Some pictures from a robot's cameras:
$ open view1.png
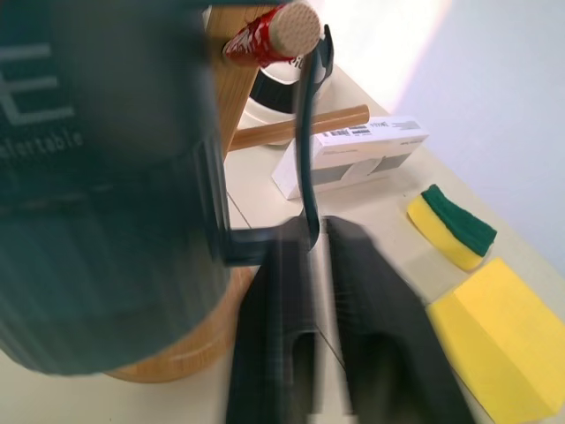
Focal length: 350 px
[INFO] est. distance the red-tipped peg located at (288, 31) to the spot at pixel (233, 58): 31 millimeters
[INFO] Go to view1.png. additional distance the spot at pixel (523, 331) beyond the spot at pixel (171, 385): 86 millimeters
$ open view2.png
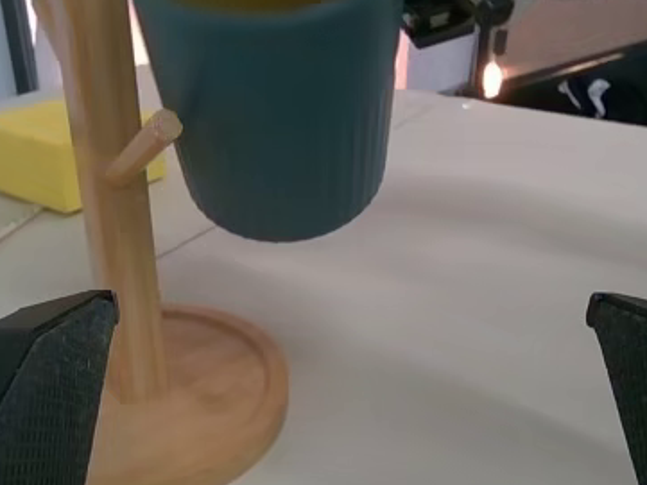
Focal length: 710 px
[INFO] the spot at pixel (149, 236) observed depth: 273 millimeters
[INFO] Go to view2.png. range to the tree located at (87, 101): 236 millimeters
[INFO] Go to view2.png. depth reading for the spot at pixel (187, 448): 272 millimeters
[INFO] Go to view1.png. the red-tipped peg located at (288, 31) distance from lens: 81 millimeters
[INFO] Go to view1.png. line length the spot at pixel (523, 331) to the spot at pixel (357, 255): 317 millimeters
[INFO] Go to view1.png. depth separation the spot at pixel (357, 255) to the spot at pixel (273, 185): 320 millimeters
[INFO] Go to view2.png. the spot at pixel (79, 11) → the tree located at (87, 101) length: 29 millimeters
